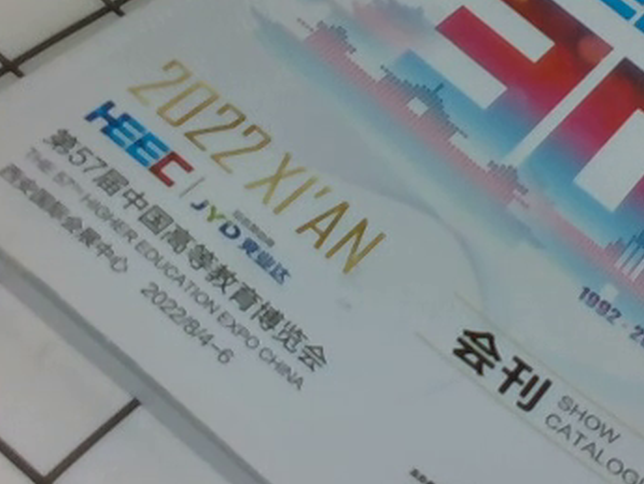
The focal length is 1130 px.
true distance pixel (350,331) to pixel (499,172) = 0.077 m.
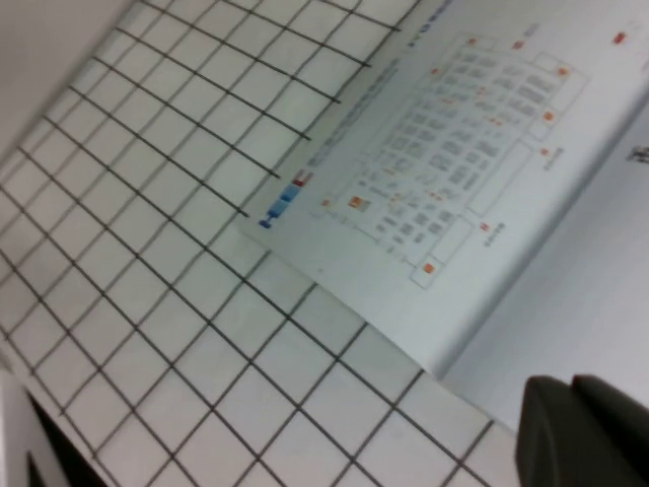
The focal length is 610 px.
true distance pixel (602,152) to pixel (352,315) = 0.187 m.
